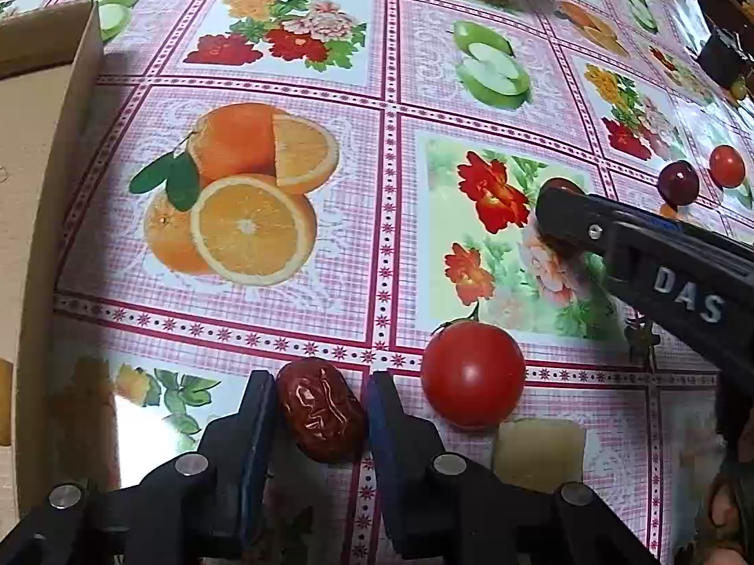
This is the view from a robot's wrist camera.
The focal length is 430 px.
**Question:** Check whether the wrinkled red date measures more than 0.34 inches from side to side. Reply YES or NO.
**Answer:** YES

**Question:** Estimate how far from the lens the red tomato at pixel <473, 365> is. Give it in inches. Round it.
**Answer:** 4 inches

